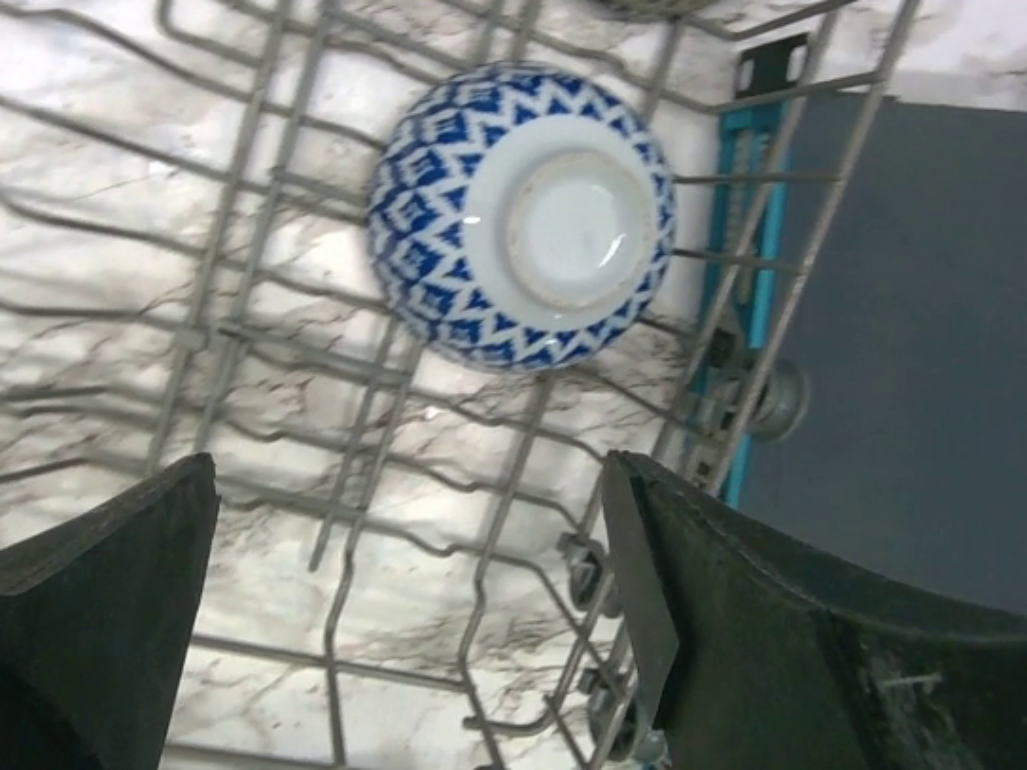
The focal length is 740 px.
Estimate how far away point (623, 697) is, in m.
0.240
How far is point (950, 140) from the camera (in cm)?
27.6
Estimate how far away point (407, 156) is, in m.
0.246
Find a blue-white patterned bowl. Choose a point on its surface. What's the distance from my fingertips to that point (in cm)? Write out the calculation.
Where the fingertips would meet: at (413, 471), depth ≈ 14.9 cm
Blue-white patterned bowl: at (522, 207), depth ≈ 22.8 cm
Forward = object depth - fingertip depth = 22.8 - 14.9 = 7.9 cm
Right of the fingertips ≈ 3.0 cm
Down from the fingertips ≈ -7.1 cm
Straight-line distance = √(forward² + right² + down²) = √(7.9² + 3.0² + (-7.1)²) = 11.0 cm
